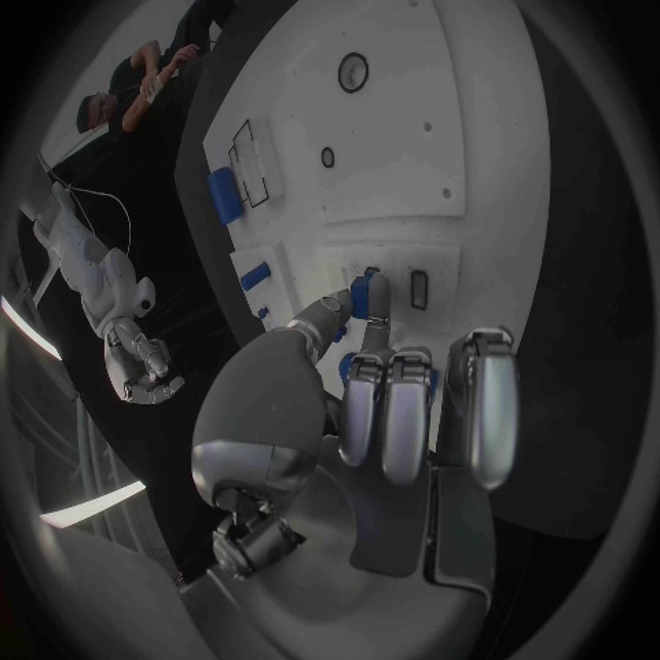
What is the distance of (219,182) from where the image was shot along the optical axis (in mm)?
184

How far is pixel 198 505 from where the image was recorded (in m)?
0.886

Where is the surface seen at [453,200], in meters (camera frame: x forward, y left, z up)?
(0.079, -0.065, 0.057)

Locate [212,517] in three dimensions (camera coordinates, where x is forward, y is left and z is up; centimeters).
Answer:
(83.7, 79.0, -98.0)

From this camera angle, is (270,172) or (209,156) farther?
(209,156)

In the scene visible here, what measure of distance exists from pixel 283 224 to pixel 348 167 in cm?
10.4

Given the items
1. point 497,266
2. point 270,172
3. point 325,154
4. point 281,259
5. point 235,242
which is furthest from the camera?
point 235,242

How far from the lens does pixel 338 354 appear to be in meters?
0.238

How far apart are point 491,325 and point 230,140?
0.318m

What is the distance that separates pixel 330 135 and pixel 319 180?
0.030 metres

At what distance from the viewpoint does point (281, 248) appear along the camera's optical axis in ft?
0.677

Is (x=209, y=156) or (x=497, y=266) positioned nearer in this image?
(x=497, y=266)

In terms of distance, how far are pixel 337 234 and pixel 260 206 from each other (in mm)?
118

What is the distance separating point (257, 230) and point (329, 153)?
0.153 m

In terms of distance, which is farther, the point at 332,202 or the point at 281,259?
the point at 281,259

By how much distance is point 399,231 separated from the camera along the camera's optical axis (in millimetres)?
116

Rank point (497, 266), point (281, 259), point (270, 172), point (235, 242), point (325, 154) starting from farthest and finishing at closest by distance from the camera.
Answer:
point (235, 242) → point (281, 259) → point (270, 172) → point (325, 154) → point (497, 266)

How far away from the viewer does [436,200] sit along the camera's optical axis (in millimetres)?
85

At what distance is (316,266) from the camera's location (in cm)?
18.7

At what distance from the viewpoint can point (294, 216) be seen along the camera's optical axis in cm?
17.2

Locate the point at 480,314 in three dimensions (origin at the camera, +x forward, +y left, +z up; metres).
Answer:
(0.102, -0.101, 0.010)

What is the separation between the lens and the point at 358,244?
0.136m
